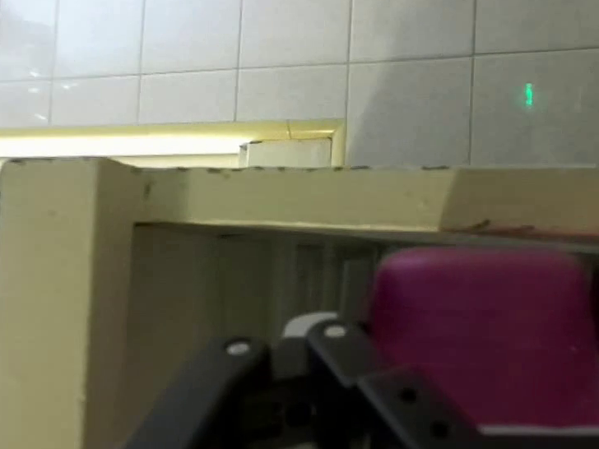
**Question:** What distance separates the pink cup at 486,331 from the camera (meters)? Number only.
**Answer:** 0.141

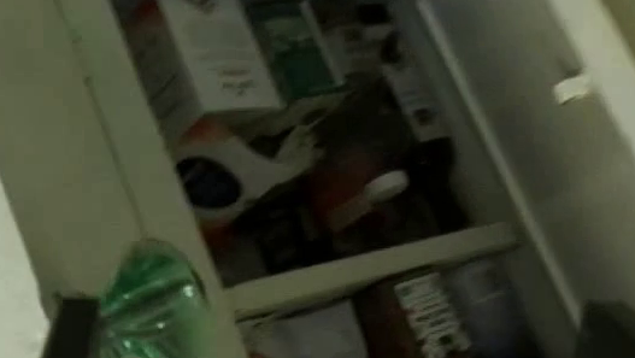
**Question:** What distance separates the spot at pixel 313,42 from the camera (meters)? Number only.
**Answer:** 0.917

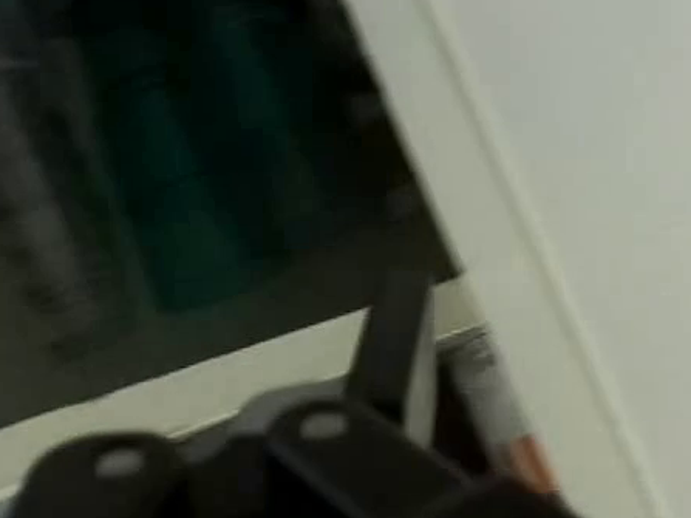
**Question:** What distance separates the spot at pixel 402,316 from the camera (meters)? Number only.
**Answer:** 0.141

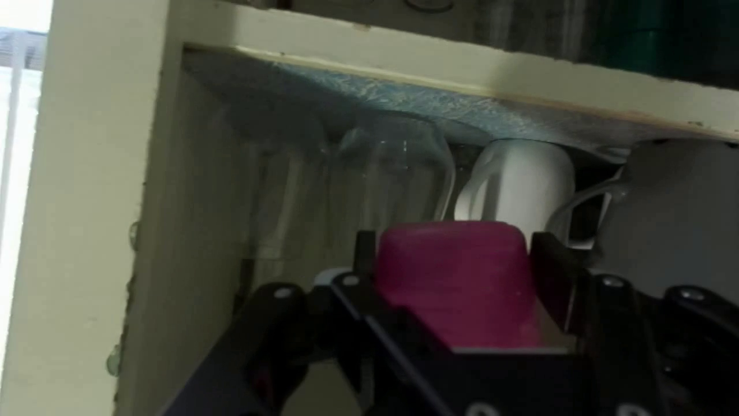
**Question:** What distance separates the pink cup at 456,283 from the camera (meters)? Number only.
**Answer:** 0.151

